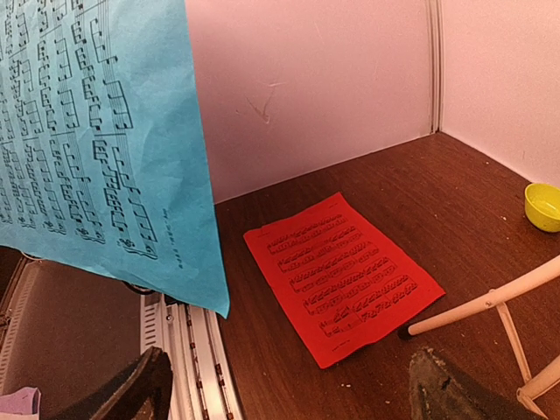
the depth at the spot at (253, 232)?
A. 21.5 inches
B. 15.2 inches
=> A.
the depth at the red music sheet at (341, 276)?
A. 5.3 inches
B. 17.1 inches
C. 3.0 inches
D. 9.5 inches
=> B.
the depth at the spot at (388, 171)?
A. 5.7 inches
B. 12.0 inches
C. 25.4 inches
=> C.
the depth at the spot at (315, 21)?
A. 12.4 inches
B. 40.7 inches
C. 22.4 inches
D. 6.8 inches
=> C.
the depth at the spot at (431, 359)?
A. 13.2 inches
B. 4.9 inches
C. 3.0 inches
D. 8.0 inches
=> C.
the depth at the spot at (405, 135)?
A. 14.5 inches
B. 31.4 inches
=> B.
quick q: the spot at (281, 85) under 10 inches from the cam?
A. Yes
B. No
=> B.
